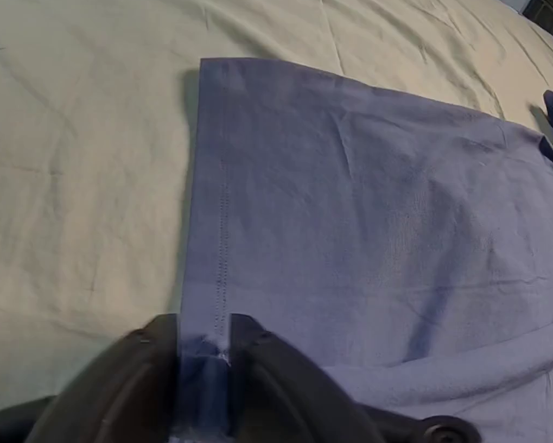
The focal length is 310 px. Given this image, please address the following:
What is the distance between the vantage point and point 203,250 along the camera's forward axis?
154mm

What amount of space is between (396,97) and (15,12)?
1.326 feet

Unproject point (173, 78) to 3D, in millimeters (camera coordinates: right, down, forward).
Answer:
(-71, -102, 195)

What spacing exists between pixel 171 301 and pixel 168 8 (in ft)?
0.856

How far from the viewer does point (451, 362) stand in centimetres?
16.2

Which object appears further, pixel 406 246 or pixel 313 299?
pixel 406 246

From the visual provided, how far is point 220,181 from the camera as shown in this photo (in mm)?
170

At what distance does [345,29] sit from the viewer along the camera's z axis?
10.66 inches

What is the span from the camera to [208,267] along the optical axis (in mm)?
152

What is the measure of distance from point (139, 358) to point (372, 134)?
195 mm

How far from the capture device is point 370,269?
172 millimetres

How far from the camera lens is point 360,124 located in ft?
0.687

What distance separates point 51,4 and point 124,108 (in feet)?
0.692

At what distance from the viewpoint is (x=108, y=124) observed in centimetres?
16.9

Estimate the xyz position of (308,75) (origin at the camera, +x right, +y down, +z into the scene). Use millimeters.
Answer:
(27, -107, 214)

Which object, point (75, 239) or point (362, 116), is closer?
point (75, 239)

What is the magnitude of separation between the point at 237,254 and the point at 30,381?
0.128m

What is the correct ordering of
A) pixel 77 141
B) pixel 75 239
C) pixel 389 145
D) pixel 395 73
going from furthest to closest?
1. pixel 395 73
2. pixel 389 145
3. pixel 77 141
4. pixel 75 239

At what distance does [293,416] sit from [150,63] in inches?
9.19

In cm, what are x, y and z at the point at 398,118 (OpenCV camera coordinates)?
(9.7, -7.6, 22.3)

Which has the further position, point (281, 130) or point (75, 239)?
point (281, 130)

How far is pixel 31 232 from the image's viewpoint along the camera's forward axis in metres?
0.133

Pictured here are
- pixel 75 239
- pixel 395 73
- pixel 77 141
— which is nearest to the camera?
pixel 75 239
